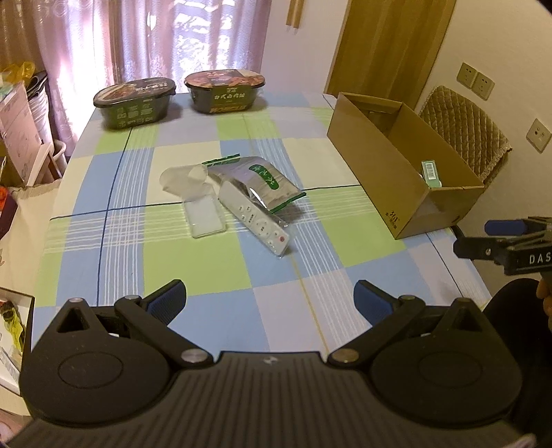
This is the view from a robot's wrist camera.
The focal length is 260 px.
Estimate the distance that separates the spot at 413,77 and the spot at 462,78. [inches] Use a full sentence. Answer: The direct distance between the spot at 413,77 and the spot at 462,78 works out to 9 inches.
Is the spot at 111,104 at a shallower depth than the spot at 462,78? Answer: yep
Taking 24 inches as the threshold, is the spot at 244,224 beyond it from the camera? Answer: nope
